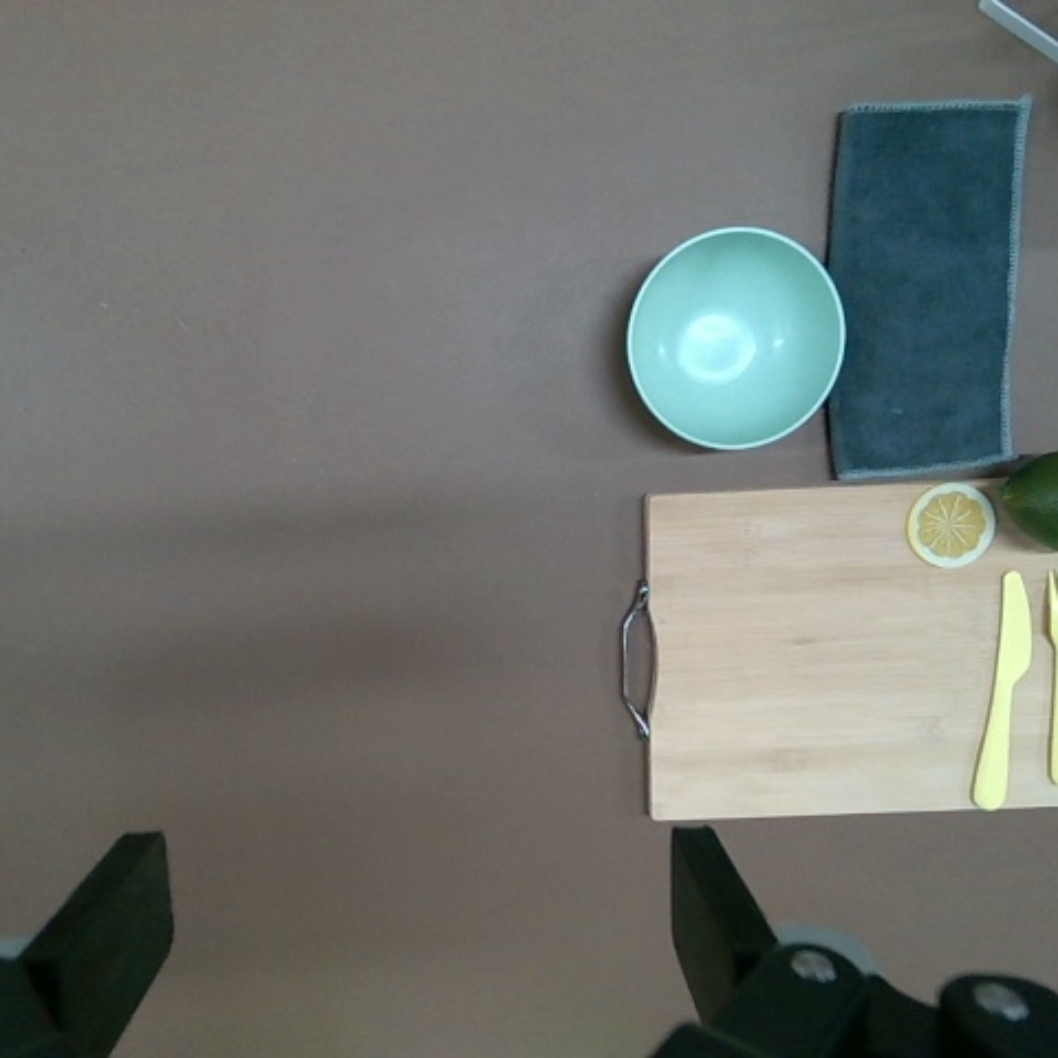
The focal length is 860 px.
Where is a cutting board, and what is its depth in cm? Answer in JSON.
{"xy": [823, 662], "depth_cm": 59.2}
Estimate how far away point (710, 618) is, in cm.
58.9
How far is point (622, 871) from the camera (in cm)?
63.0
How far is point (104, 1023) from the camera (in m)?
0.123
